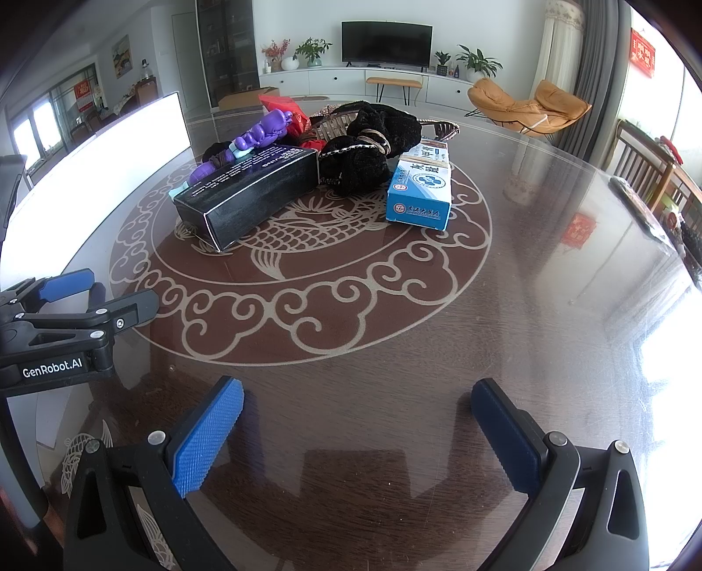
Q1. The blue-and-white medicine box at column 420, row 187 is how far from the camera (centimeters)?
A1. About 15 cm from the camera.

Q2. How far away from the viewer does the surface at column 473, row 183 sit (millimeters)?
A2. Depth: 215 mm.

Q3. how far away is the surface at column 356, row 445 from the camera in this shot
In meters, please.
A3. The surface at column 356, row 445 sits about 0.10 m away.

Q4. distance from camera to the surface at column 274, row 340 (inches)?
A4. Looks like 5 in.

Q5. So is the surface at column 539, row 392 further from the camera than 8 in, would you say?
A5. no

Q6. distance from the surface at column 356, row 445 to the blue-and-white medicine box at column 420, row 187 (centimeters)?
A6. Just about 15 cm.

